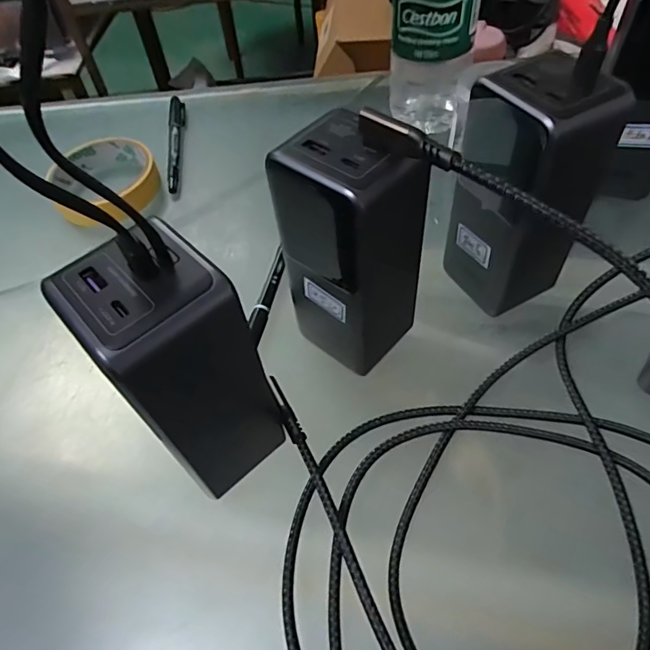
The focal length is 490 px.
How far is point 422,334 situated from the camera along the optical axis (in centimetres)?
38.8

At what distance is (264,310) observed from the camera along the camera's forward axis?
1.019 feet

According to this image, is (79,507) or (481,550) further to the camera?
(79,507)

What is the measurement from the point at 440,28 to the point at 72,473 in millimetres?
464

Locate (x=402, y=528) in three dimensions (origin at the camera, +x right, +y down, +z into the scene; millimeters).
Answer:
(36, 95, 229)

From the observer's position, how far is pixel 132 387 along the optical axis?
6.25 inches

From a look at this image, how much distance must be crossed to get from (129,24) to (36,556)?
5.141 ft

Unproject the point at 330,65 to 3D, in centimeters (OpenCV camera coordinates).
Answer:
(0.9, -41.4, 78.7)

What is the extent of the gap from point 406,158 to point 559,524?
30.9 centimetres

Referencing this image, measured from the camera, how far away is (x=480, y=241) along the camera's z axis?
276mm

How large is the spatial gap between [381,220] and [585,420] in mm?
150

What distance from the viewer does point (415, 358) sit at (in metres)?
0.394

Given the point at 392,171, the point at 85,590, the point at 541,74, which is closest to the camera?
the point at 392,171

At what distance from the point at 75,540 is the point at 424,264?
0.400 m

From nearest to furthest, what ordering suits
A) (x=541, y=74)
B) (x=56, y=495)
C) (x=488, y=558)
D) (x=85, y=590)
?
(x=541, y=74), (x=488, y=558), (x=56, y=495), (x=85, y=590)

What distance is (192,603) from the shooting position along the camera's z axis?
0.508m

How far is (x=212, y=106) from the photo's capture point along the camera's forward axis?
456mm

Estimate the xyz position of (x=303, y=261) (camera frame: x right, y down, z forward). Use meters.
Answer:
(-0.010, -0.030, 0.236)

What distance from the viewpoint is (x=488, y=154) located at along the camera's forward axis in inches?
10.12

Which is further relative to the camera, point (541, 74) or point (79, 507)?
point (79, 507)

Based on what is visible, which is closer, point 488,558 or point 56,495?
point 488,558

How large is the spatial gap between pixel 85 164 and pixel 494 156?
0.334 m

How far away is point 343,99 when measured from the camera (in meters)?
0.469
